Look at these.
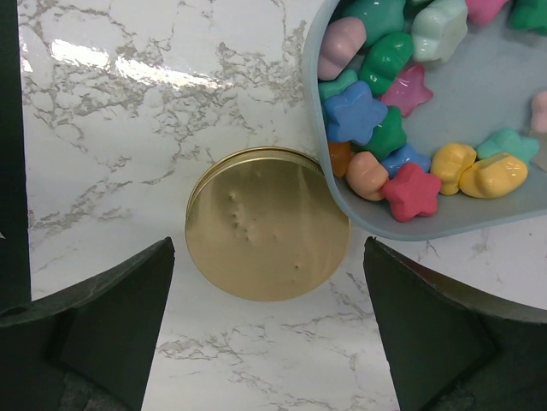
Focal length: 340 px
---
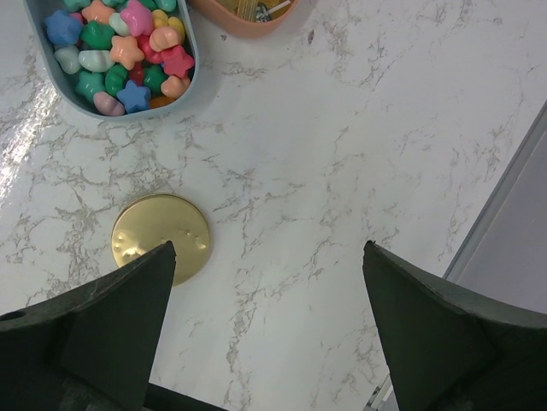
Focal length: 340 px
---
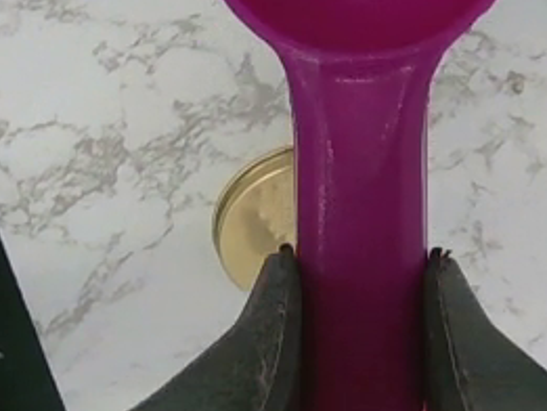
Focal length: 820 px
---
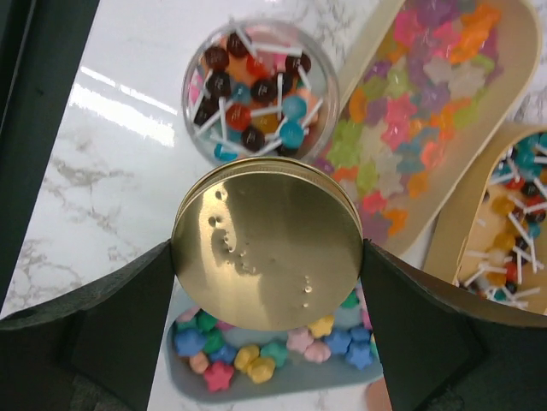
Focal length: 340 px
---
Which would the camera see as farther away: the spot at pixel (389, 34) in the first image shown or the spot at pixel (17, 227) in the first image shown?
The spot at pixel (17, 227) in the first image shown
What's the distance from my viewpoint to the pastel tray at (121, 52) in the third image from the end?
9.6 in
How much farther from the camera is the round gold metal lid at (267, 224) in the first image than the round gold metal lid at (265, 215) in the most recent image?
1.1 in
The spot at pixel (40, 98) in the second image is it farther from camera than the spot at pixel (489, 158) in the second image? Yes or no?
No
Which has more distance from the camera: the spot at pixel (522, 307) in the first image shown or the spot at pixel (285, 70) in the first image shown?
The spot at pixel (285, 70) in the first image shown
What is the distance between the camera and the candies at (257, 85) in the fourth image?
7.2 in
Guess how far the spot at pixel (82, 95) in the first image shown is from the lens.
5.8 in
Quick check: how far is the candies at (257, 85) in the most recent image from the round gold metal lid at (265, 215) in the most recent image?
3.5 in
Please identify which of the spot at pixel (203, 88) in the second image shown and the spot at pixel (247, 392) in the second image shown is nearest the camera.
The spot at pixel (203, 88) in the second image shown
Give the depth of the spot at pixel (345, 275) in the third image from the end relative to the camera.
14.1 in
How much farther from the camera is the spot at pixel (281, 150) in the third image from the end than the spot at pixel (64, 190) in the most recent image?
3.4 in
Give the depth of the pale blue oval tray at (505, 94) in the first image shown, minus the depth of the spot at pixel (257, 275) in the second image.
-7.2 in
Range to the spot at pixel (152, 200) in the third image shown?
14.3 in
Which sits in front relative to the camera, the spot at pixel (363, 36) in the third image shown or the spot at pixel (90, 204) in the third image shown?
The spot at pixel (363, 36) in the third image shown
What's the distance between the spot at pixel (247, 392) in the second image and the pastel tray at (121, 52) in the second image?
13.3 in
